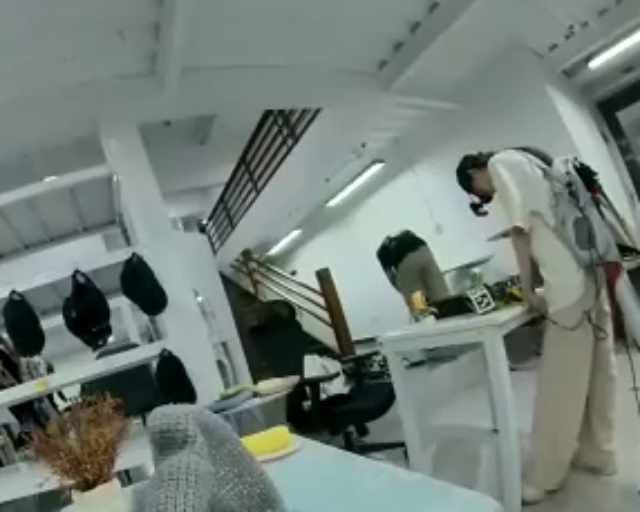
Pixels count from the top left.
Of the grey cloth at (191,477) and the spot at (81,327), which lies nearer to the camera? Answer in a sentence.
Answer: From the camera's viewpoint, the closer of the grey cloth at (191,477) and the spot at (81,327) is the grey cloth at (191,477).
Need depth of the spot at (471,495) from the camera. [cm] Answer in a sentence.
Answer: From the lens, the spot at (471,495) is about 38.7 cm away.
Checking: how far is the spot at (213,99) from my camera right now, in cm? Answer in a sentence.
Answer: Along the camera's viewing axis, the spot at (213,99) is 253.5 cm out.
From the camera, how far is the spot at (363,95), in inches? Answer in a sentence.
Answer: The spot at (363,95) appears at a camera distance of 136.1 in.
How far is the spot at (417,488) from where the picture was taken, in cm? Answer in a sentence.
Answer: The z-distance from the camera to the spot at (417,488) is 43.6 cm.
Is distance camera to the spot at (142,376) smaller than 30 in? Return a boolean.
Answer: False
